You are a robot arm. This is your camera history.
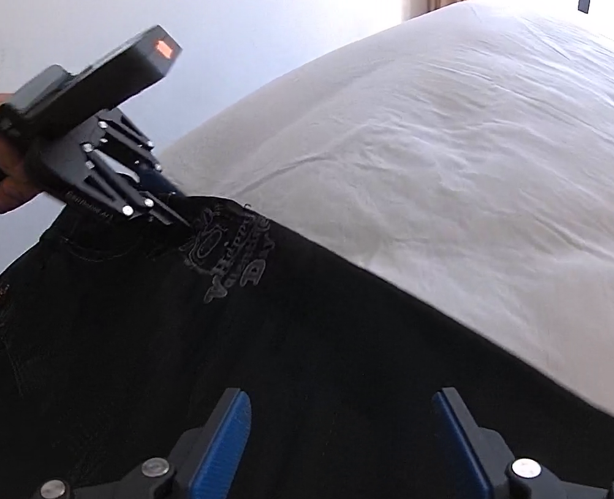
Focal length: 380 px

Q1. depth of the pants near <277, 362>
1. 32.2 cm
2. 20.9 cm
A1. 2.

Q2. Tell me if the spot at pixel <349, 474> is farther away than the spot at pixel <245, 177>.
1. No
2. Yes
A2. 1.

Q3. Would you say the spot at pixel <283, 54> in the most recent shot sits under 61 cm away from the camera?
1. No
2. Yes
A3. 1.

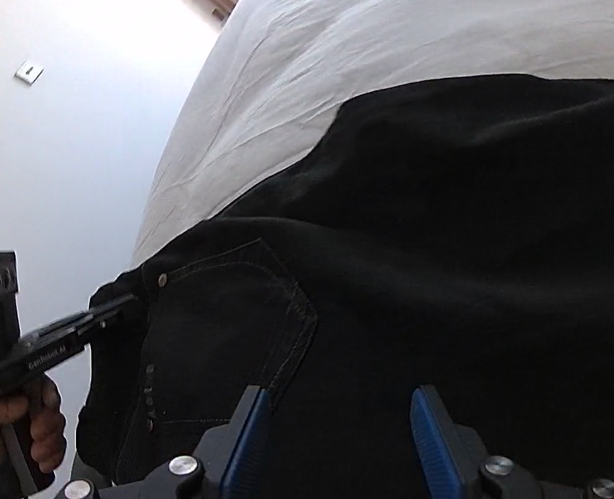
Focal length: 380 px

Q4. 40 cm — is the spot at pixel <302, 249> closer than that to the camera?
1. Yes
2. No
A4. 1.

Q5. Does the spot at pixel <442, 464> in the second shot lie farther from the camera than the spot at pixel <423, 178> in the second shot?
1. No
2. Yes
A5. 1.

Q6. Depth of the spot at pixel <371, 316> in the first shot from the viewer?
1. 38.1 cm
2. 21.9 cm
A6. 2.

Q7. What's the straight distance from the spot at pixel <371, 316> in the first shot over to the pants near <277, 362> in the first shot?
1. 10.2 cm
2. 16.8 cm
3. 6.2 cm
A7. 3.

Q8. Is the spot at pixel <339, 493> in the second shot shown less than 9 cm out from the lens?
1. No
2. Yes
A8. 1.

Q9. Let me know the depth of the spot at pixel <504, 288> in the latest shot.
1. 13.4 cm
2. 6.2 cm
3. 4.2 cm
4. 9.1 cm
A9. 1.

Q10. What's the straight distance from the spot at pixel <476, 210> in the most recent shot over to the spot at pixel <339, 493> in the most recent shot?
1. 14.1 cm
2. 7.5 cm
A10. 1.

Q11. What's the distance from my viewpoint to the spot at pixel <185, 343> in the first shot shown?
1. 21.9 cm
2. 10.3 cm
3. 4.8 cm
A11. 1.

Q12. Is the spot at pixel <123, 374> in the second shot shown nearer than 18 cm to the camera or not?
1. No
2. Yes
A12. 1.

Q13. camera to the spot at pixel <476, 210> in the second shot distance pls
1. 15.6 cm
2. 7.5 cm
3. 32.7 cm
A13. 1.

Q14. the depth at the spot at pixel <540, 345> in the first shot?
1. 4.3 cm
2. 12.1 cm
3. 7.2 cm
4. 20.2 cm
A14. 4.

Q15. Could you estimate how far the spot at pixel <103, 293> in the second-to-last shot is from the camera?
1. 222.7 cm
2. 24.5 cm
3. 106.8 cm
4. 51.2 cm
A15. 2.

